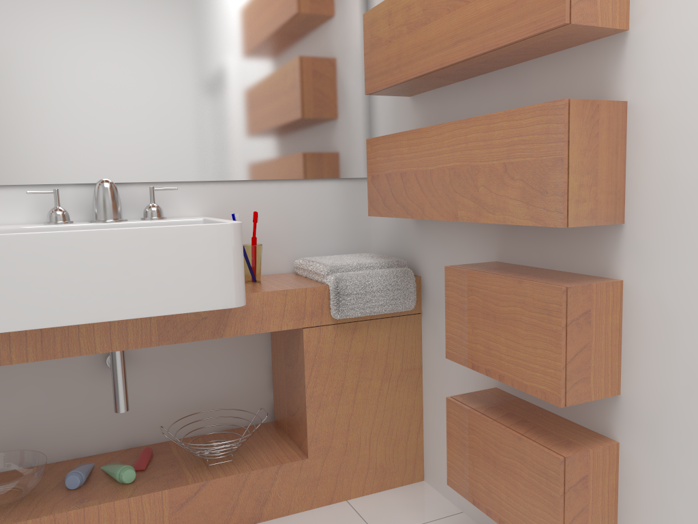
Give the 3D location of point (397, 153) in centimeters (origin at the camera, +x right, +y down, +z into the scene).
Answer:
(14, -31, 174)

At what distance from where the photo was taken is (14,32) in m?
1.76

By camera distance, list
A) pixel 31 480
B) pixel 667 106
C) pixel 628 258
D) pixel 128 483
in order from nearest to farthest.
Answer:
pixel 667 106 → pixel 628 258 → pixel 31 480 → pixel 128 483

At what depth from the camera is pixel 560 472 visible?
123 centimetres

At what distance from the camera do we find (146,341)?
1654 millimetres

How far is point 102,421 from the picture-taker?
6.46ft

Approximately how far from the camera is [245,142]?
2.07 metres

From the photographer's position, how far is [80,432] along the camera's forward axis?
6.37 ft

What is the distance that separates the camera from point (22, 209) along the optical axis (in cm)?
182

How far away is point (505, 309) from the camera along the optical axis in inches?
53.1

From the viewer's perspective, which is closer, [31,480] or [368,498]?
[31,480]

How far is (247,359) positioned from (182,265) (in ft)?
2.44

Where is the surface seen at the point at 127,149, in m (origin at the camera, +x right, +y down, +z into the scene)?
(-0.70, -0.35, 1.91)

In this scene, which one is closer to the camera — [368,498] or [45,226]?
[45,226]

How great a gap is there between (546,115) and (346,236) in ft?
3.81

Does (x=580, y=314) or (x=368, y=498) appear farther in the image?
(x=368, y=498)

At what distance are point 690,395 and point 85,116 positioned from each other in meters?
1.76

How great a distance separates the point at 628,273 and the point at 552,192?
9.4 inches

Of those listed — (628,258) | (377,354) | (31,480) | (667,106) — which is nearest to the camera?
(667,106)

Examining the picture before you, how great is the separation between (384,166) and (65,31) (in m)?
1.04

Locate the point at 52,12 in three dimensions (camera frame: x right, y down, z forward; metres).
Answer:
(-0.88, -0.74, 1.79)

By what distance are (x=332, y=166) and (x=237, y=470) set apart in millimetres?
1083

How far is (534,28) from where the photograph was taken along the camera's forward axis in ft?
3.94
